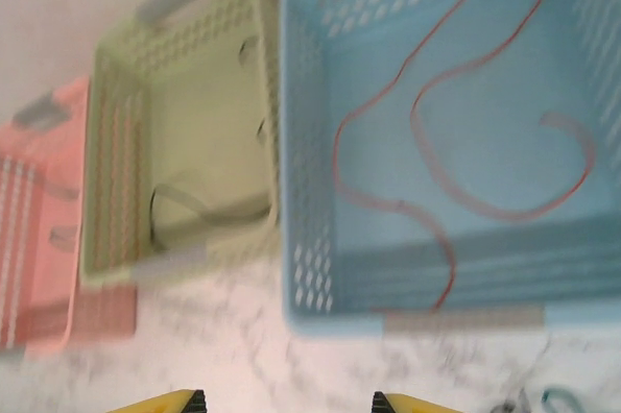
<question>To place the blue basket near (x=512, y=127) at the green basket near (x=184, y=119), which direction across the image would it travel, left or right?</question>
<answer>left</answer>
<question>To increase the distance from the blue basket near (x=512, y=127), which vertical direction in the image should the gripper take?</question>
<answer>down</answer>
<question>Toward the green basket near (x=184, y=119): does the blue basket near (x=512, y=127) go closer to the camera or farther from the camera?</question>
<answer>farther</answer>
